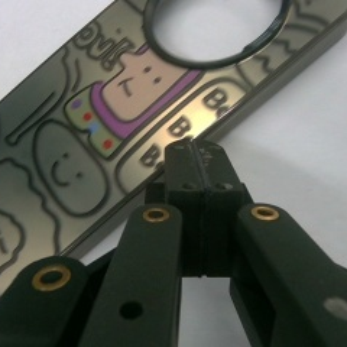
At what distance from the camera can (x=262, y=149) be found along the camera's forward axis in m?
0.114

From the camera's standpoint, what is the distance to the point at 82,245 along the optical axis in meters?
0.113

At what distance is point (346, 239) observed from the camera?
9.6cm

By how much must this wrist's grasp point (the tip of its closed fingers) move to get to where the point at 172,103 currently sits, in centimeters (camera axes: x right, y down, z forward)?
(-0.7, -3.4, 1.1)

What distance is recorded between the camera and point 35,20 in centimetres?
16.8

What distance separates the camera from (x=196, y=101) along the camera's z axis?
0.397ft

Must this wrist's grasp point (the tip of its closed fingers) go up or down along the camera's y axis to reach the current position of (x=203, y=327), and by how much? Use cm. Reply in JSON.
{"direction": "down", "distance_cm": 4.2}

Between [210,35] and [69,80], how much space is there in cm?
6.3

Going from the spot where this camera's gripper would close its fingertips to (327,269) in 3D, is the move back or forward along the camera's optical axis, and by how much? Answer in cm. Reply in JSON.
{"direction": "back", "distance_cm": 5.8}

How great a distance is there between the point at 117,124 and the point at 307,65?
0.075m

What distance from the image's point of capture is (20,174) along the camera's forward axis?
0.415ft

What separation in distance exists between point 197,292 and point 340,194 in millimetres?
56

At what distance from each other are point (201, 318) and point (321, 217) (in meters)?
0.050

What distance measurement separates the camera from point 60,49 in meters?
0.142

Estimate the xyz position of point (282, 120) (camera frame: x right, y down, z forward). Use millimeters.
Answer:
(40, -19, 115)

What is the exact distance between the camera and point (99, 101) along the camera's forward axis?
125 millimetres

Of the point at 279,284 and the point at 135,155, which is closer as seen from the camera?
the point at 279,284

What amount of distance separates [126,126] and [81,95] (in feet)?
0.086

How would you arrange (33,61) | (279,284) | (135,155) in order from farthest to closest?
1. (33,61)
2. (135,155)
3. (279,284)

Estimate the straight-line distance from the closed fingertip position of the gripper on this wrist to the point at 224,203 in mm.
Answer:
37

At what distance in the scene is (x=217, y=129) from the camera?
0.367ft

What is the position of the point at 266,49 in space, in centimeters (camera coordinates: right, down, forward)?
(3.5, -4.7, 11.9)

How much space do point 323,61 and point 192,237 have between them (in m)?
0.086

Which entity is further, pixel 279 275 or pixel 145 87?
pixel 145 87

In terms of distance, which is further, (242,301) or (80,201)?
(80,201)

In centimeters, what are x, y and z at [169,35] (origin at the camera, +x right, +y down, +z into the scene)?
(-0.2, -6.2, 14.1)

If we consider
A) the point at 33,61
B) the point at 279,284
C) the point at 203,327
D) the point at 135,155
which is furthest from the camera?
the point at 33,61
